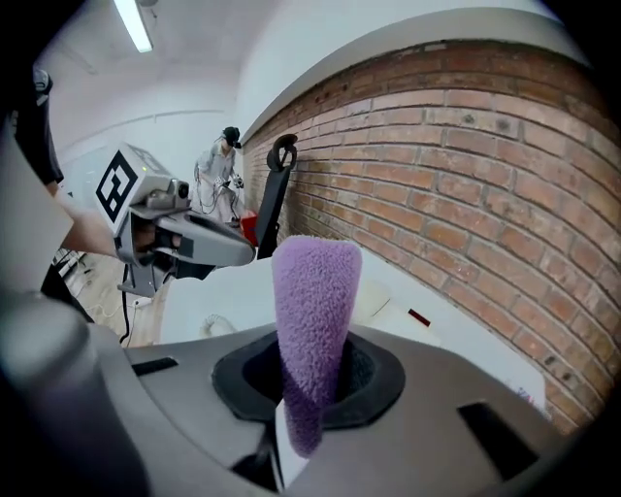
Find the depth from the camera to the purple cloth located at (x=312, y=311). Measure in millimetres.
Approximately 60 mm.
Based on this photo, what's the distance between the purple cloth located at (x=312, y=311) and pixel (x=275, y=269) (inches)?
It's about 1 in.
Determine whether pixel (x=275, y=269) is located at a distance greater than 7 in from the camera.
No.
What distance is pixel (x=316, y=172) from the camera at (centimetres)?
Depth: 68 cm.
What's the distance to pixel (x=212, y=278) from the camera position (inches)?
About 13 in.
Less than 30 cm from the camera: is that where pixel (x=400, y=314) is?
Yes.
